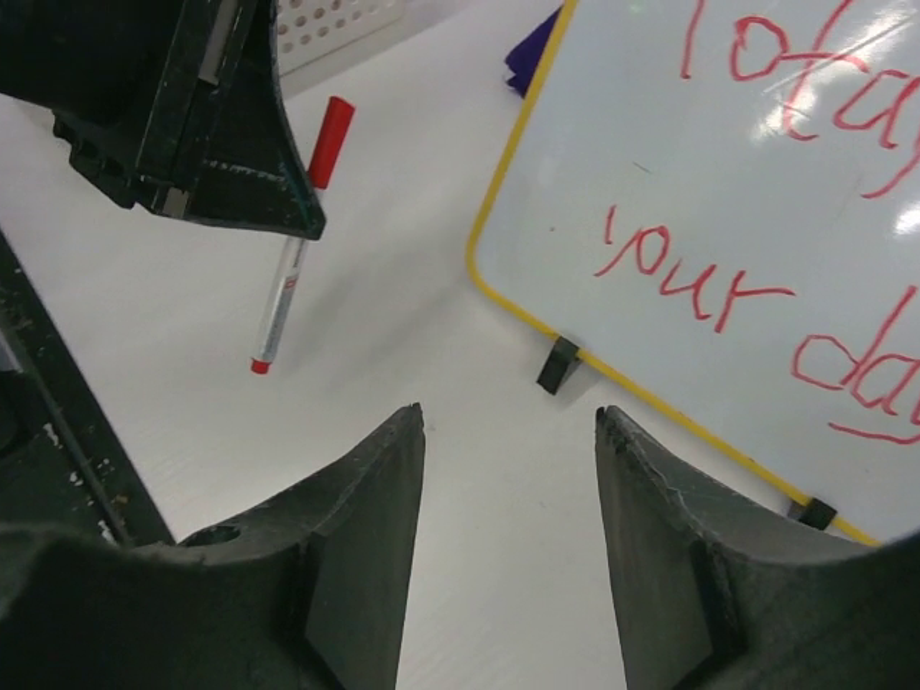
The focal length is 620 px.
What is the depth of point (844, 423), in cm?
29.7
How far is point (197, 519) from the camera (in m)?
0.328
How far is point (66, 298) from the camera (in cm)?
37.9
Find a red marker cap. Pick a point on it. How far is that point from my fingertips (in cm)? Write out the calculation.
Where the fingertips would meet: pixel (509, 417), depth ≈ 15.0 cm
Red marker cap: pixel (338, 115), depth ≈ 27.2 cm
Ahead = object depth - fingertip depth = 27.2 - 15.0 = 12.2 cm
Right of the fingertips ≈ -7.6 cm
Down from the fingertips ≈ -11.9 cm
Straight-line distance = sqrt(ahead^2 + right^2 + down^2) = sqrt(12.2^2 + (-7.6)^2 + (-11.9)^2) = 18.7 cm
